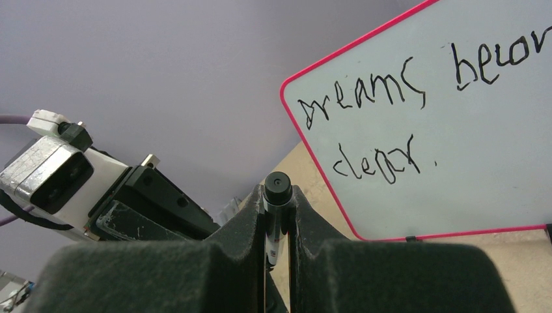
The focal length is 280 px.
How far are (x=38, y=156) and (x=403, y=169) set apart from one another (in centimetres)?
35.5

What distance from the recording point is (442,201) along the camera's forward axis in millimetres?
351

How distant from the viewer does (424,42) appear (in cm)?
28.0

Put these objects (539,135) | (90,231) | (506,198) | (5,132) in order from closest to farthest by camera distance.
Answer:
(90,231)
(539,135)
(506,198)
(5,132)

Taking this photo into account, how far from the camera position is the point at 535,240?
1.065 ft

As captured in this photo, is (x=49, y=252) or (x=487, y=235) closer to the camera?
(x=487, y=235)

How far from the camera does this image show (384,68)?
308 millimetres

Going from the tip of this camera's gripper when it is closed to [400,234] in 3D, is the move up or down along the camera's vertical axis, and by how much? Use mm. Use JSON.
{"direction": "down", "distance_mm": 80}

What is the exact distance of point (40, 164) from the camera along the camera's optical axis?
17.5 centimetres

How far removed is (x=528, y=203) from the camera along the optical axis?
12.05 inches

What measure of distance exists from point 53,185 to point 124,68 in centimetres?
53.9

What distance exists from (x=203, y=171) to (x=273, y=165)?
20.0 centimetres

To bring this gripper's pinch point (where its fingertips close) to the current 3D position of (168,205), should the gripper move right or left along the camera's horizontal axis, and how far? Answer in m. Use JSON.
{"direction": "left", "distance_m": 0.089}

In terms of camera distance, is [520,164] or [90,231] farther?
[520,164]

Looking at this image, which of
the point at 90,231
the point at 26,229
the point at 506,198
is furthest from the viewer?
the point at 26,229

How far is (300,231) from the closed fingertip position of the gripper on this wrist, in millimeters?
61

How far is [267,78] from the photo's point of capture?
0.748 metres

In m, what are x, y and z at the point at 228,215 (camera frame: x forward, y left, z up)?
(0.801, 0.150, -0.155)

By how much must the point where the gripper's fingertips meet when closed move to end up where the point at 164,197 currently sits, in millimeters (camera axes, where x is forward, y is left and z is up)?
(80, 93, -4)

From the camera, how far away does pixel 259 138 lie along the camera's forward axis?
794mm

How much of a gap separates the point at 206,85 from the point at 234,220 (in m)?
0.660

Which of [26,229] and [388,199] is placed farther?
[26,229]

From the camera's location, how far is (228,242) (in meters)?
0.077

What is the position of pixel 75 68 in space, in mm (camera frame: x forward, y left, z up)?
(595, 439, 195)

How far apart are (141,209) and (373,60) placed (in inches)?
10.75

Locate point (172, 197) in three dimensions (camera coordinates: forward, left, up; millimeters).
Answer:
(232, 90, -30)

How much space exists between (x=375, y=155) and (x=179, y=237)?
0.254 metres
